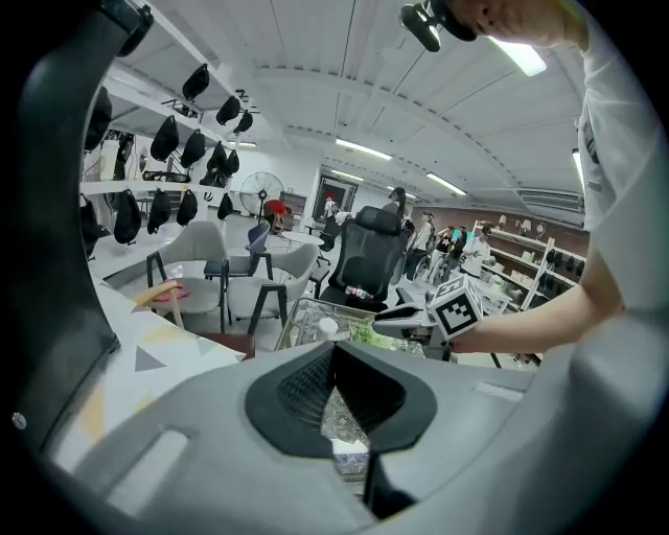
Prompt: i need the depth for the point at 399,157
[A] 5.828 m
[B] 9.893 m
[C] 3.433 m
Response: [C] 3.433 m

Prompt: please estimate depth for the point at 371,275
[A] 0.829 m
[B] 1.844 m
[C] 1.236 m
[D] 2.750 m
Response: [C] 1.236 m

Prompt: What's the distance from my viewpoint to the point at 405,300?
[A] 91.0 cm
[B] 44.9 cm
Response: [A] 91.0 cm

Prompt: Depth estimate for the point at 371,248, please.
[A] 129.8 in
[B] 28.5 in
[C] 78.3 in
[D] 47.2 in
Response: [D] 47.2 in

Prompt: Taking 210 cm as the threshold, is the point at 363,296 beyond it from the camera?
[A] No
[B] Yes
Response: [A] No

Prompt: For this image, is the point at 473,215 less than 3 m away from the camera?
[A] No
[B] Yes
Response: [A] No

